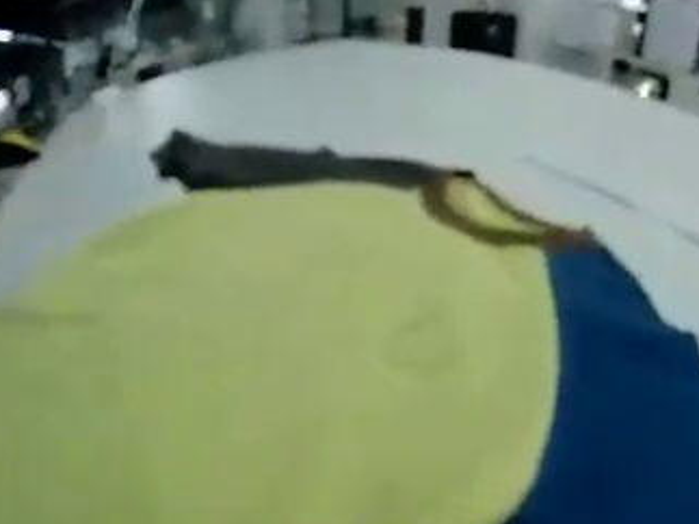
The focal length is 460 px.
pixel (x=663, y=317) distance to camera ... 7.9 in
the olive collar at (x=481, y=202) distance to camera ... 12.3 in
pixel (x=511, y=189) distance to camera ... 13.6 in
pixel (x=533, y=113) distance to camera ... 22.6 in
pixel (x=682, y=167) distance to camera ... 16.0 in
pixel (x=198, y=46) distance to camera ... 202.7 in
